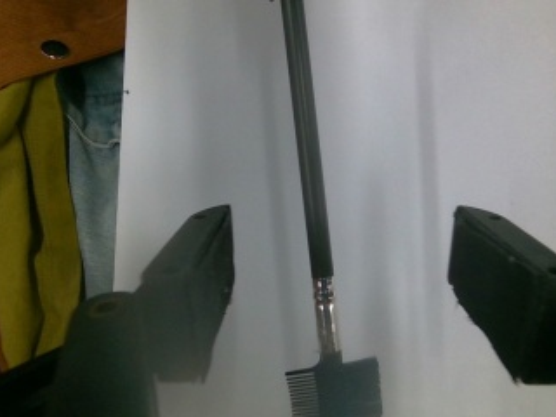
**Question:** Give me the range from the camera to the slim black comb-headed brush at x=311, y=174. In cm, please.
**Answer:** 10.3 centimetres

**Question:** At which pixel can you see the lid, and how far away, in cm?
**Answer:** lid not found

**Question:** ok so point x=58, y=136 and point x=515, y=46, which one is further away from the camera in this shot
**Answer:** point x=58, y=136

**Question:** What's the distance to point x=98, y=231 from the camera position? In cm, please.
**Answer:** 25.0 centimetres

